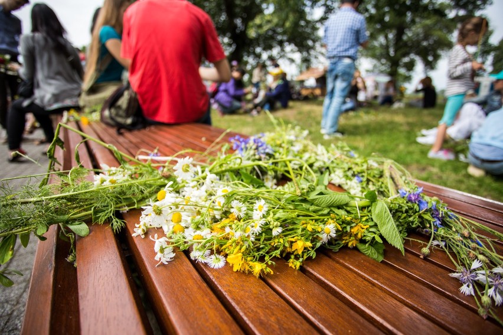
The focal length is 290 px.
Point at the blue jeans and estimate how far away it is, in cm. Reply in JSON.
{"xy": [336, 92], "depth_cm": 326.4}
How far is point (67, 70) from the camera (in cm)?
260.8
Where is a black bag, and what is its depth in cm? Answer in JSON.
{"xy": [123, 110], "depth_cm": 199.7}
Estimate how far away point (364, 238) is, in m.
0.927
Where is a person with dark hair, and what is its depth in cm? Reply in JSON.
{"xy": [459, 80], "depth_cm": 249.6}
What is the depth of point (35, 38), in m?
2.348
